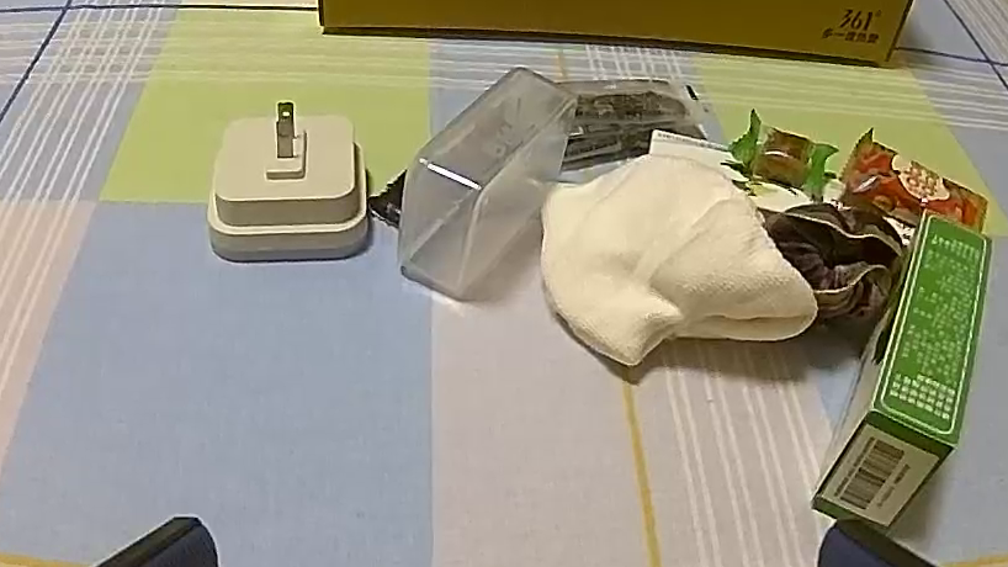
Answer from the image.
If the white cloth at 656,253 were pushed sideways toward the image's middle, would it go left or right?
A) left
B) right
Answer: A
Which way, left or right, should the robot turn its wrist to bring the green medicine box at 910,397 to the middle of the picture?
A) left
B) right
Answer: B
